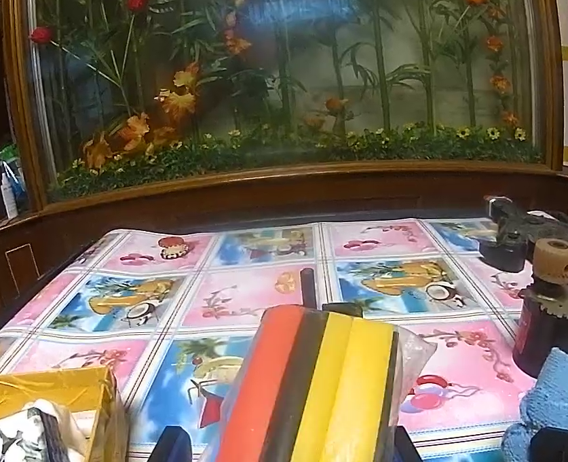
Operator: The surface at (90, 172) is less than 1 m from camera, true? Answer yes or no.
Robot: No.
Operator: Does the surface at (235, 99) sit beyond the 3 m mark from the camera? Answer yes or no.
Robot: No.
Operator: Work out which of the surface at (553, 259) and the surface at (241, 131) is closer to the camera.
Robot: The surface at (553, 259).
